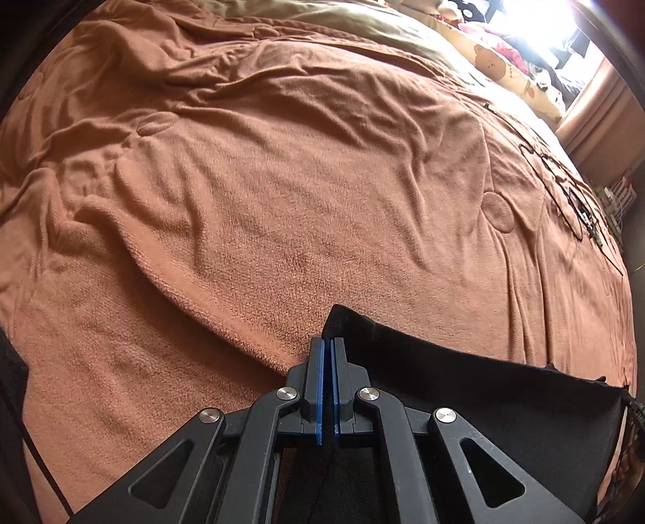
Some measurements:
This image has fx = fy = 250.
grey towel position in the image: not found
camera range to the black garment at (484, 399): 12.3 centimetres
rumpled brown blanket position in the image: (282, 193)
